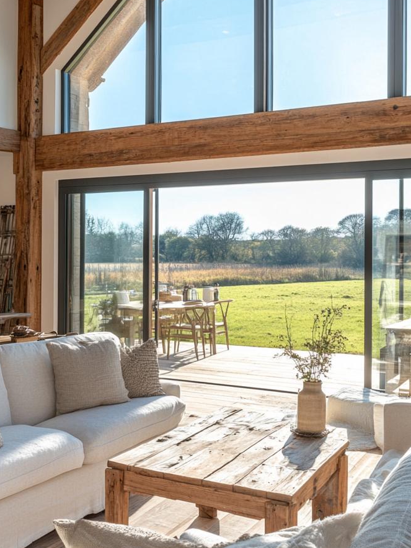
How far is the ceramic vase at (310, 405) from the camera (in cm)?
314.5
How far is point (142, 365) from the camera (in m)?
4.14
